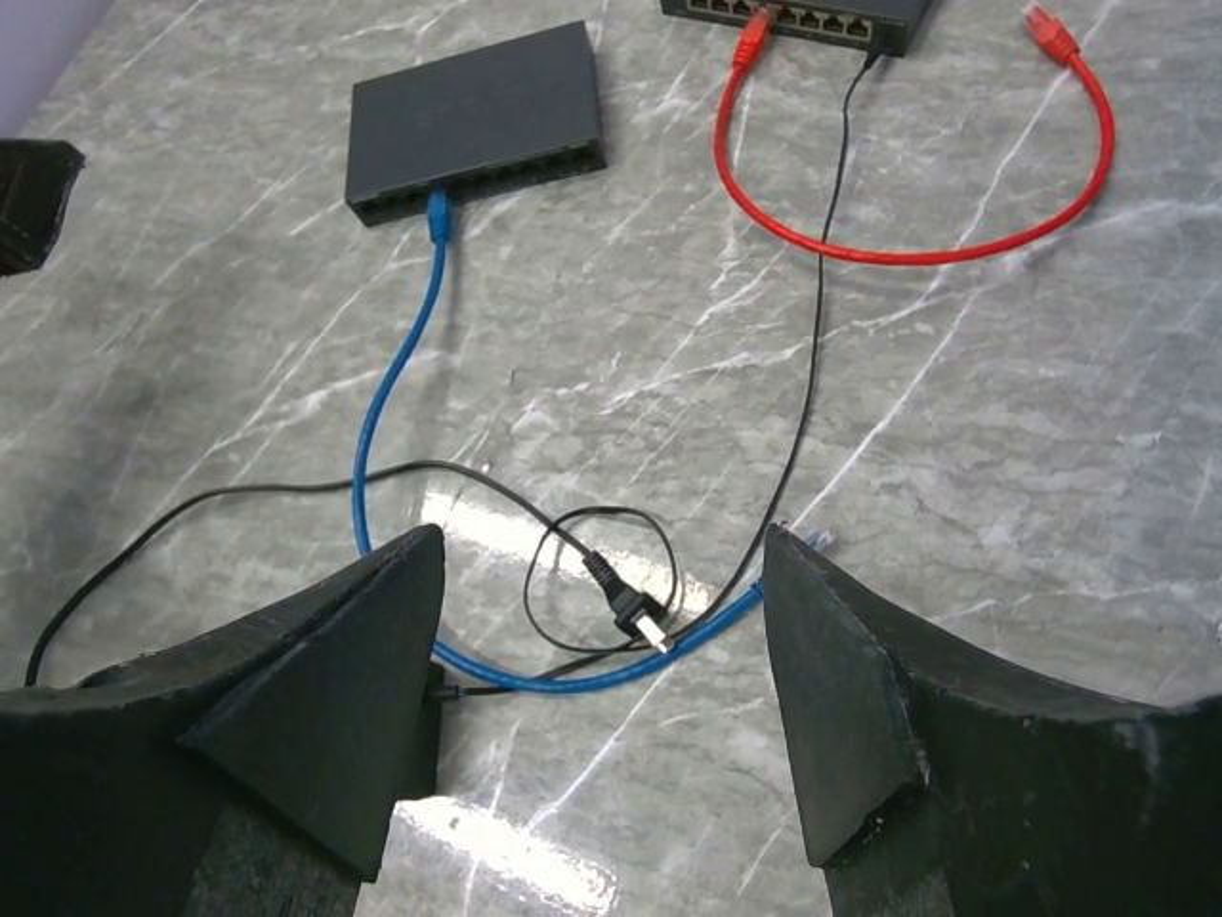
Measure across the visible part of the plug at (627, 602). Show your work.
Physical size ≈ 5.8 cm
Edge pixels: (583, 558), (671, 646)
Size in pixels = √((671 - 583)² + (646 - 558)²) = 124 px
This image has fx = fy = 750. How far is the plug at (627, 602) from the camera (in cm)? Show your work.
Depth = focal length × physical size / size in pixels = 750 × 5.8 / 124 = 35.1 cm
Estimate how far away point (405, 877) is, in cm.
32.7
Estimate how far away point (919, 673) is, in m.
0.076
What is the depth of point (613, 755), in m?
0.326
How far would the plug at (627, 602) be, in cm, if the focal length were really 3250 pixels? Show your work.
Depth = focal length × physical size / size in pixels = 3250 × 5.8 / 124 = 152.0 cm
